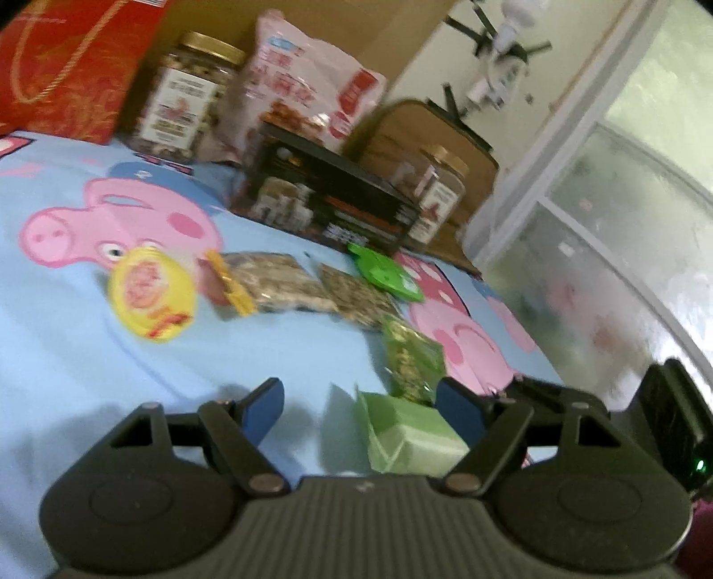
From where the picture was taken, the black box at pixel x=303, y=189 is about 30.2 centimetres away.
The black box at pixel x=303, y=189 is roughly 9.1 centimetres across.
